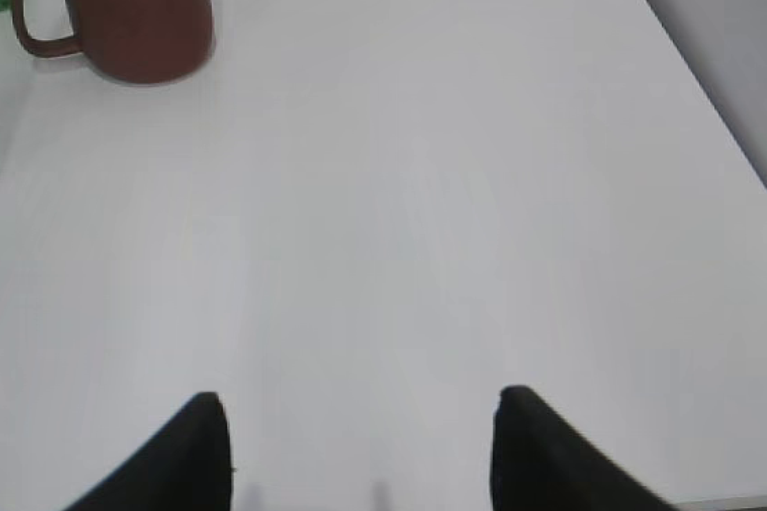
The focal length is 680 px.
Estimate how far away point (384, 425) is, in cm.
29.7
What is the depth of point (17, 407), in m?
0.299
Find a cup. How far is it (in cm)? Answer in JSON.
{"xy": [143, 39], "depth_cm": 39.1}
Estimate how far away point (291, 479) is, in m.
0.283
